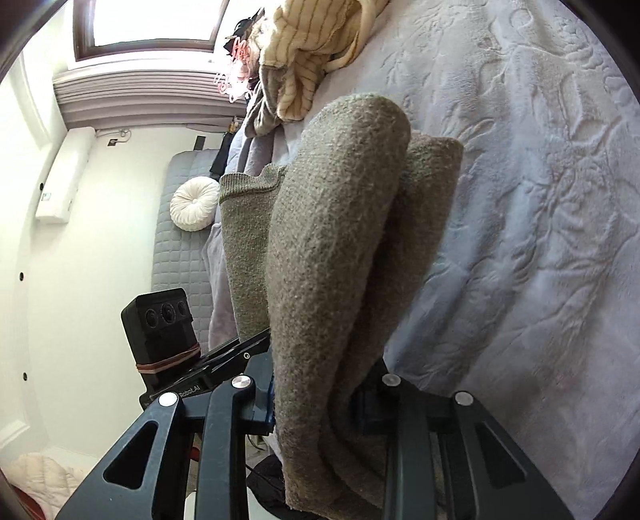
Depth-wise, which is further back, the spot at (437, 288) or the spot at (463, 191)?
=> spot at (437, 288)
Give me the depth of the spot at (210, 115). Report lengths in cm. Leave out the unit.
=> 171.9
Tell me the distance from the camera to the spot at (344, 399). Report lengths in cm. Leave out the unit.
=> 7.6
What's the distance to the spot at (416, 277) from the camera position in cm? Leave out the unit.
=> 7.0
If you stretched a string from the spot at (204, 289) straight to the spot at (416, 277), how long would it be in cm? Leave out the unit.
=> 150.2
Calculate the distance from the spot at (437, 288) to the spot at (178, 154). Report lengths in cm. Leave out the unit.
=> 208.0
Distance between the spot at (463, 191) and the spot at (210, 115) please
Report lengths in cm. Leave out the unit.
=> 232.7
